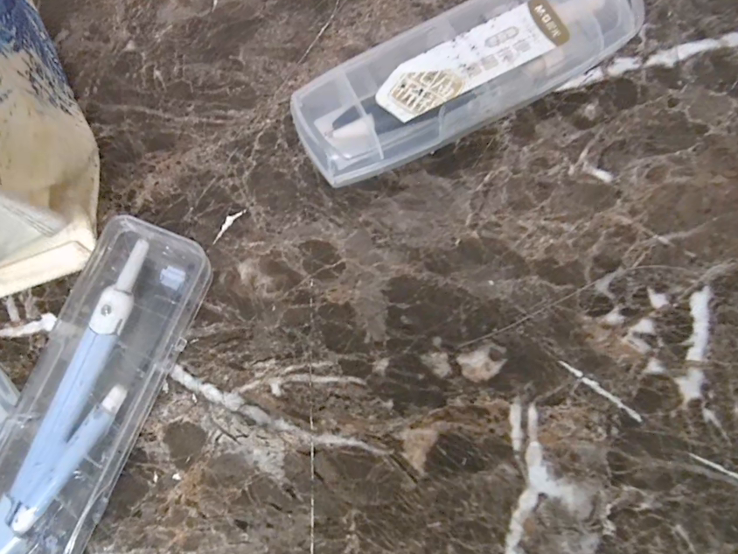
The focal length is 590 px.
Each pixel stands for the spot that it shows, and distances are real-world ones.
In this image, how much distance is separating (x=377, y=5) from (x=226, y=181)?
0.099m

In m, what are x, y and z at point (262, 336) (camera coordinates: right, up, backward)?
(-0.042, -0.021, -0.222)

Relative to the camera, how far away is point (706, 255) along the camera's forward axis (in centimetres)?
23.8

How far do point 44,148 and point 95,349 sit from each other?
0.237 feet

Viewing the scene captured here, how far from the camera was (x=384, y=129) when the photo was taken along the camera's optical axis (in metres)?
0.236

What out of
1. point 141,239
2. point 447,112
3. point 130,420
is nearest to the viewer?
point 130,420

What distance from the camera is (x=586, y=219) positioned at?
0.243m

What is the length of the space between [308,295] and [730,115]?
0.168m

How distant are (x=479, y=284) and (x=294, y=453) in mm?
90

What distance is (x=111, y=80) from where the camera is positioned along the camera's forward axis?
10.41 inches

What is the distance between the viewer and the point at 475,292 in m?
0.231

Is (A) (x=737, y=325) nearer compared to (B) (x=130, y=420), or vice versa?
(B) (x=130, y=420)

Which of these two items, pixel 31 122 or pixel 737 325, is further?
pixel 737 325

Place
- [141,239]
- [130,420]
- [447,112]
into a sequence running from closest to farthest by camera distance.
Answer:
[130,420] < [141,239] < [447,112]

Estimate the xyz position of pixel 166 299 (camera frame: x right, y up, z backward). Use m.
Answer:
(-0.077, -0.008, -0.212)

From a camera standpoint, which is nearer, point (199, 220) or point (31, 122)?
point (31, 122)

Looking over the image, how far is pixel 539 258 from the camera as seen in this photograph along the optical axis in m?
0.236

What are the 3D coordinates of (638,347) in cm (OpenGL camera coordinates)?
(9.0, -2.5, -22.5)

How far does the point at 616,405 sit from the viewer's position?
0.711ft

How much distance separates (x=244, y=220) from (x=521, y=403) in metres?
0.123

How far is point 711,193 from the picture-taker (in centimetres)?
24.8

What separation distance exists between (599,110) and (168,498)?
216 mm

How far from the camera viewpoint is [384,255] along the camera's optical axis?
23.6cm
